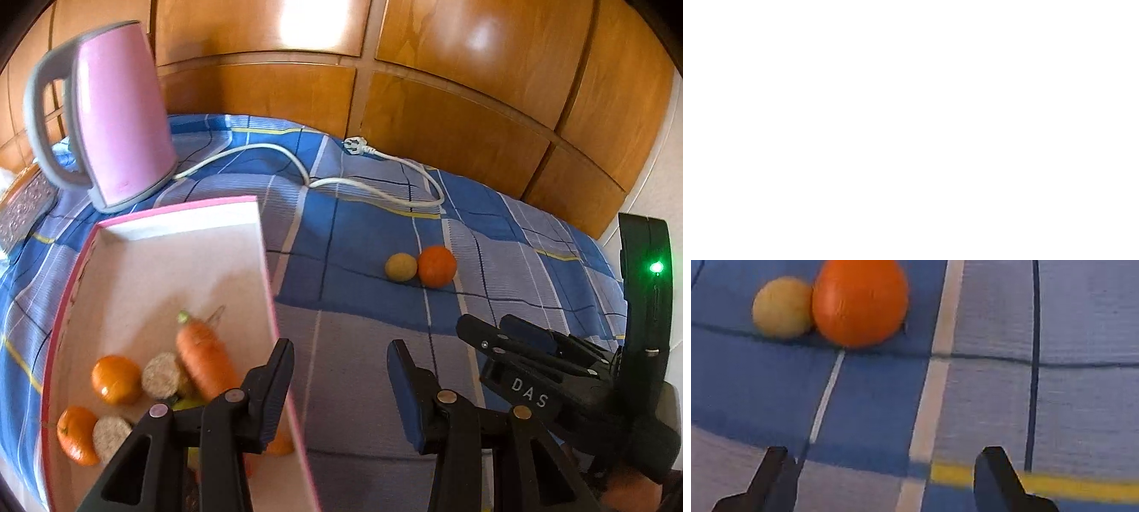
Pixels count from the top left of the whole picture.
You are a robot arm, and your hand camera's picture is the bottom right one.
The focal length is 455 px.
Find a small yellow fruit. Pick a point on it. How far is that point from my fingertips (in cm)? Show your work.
Where the fingertips would meet: pixel (887, 460), depth ≈ 12.9 cm
Small yellow fruit: pixel (782, 308), depth ≈ 17.8 cm
Ahead = object depth - fingertip depth = 17.8 - 12.9 = 4.9 cm
Right of the fingertips ≈ -4.2 cm
Down from the fingertips ≈ -4.7 cm
Straight-line distance = √(ahead² + right² + down²) = √(4.9² + (-4.2)² + (-4.7)²) = 8.0 cm
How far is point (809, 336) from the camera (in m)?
0.187
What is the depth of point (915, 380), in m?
0.167
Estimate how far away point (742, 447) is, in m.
0.161
